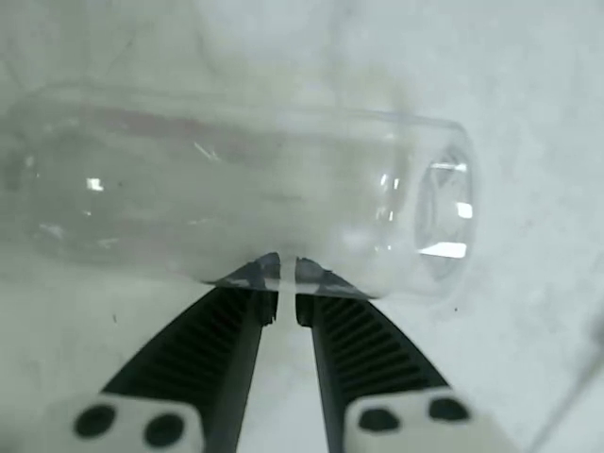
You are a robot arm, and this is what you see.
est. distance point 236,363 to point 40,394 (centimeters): 8.8
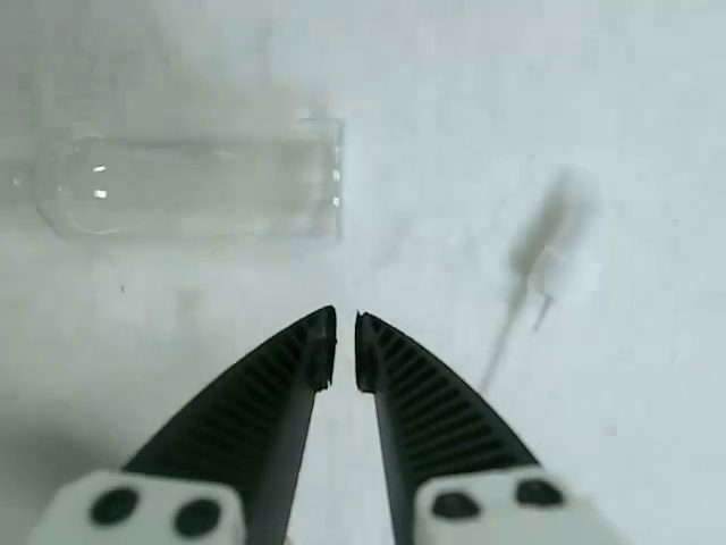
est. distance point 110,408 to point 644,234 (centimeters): 22.8
